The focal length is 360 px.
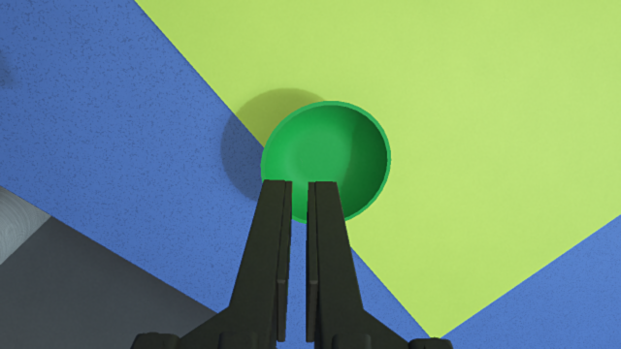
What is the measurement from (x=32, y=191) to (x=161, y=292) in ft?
1.087

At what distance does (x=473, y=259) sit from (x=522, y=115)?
14.4cm

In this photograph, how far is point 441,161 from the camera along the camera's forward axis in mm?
308

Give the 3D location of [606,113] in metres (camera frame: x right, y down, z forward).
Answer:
(0.264, -0.054, 0.319)

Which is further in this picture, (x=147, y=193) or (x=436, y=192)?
(x=436, y=192)

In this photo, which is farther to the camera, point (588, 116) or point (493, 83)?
point (588, 116)

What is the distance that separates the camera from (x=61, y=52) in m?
0.233

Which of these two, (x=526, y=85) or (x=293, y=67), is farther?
(x=526, y=85)

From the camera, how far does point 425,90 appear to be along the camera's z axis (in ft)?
0.926

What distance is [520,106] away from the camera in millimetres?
302

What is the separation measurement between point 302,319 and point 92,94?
263 mm

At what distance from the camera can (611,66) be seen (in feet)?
0.992

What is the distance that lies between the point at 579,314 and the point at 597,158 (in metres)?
0.201

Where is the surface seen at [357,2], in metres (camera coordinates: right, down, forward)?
(0.033, -0.120, 0.250)

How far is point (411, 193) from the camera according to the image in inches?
12.40

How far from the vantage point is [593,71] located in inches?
11.86

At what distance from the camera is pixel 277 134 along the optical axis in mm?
253
